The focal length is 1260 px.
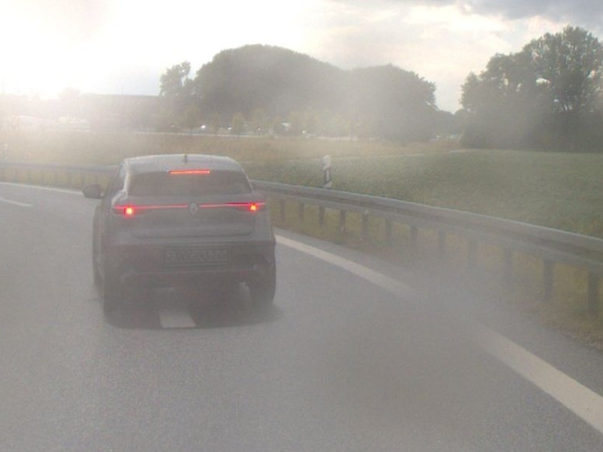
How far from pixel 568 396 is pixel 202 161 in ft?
16.4

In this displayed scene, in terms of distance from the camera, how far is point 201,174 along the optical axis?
38.8ft

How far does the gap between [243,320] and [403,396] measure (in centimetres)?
378

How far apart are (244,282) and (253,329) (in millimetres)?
428

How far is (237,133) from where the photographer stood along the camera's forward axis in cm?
1178

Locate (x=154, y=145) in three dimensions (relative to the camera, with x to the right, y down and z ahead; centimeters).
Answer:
(-135, -70, 1156)

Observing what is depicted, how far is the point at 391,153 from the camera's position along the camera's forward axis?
22683 mm

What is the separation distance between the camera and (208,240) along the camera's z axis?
11825mm

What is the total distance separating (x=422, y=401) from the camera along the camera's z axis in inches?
312

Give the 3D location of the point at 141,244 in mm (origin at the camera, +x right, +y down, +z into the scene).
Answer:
(-1490, 159, 11742)

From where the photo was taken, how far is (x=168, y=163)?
463 inches

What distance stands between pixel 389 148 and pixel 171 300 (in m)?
11.4

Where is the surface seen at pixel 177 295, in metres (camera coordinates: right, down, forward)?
(-1.15, 0.62, 11.77)

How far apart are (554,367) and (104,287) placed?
4491mm

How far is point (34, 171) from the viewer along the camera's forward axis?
46431 millimetres

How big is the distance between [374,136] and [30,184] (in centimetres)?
2342

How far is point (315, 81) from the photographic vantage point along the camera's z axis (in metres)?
22.6

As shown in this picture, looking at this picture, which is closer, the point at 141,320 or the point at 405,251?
the point at 141,320

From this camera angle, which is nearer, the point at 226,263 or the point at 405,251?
the point at 226,263

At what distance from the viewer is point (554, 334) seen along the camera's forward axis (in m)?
10.6
